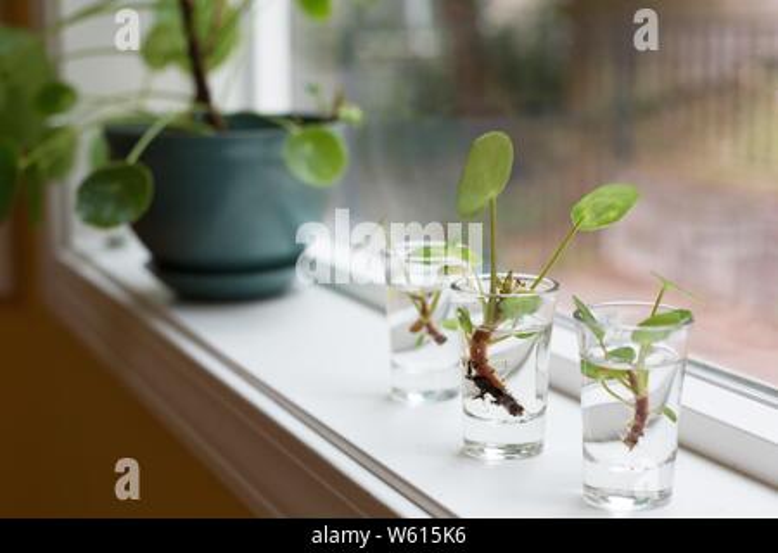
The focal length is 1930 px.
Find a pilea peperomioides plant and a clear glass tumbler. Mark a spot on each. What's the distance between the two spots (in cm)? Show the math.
Pilea peperomioides plant: at (516, 287), depth ≈ 66.2 cm
Clear glass tumbler: at (630, 405), depth ≈ 61.7 cm
Difference in the image plane ≈ 5.0 cm
Depth difference = 66.2 - 61.7 = 4.5 cm
Distance = √(difference in the image plane² + depth difference²) = √(5.0² + 4.5²) = 6.7 cm
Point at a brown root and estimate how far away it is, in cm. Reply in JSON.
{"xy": [488, 374], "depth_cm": 65.6}
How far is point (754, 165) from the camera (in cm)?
72.6
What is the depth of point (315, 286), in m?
0.945
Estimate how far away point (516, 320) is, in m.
0.650
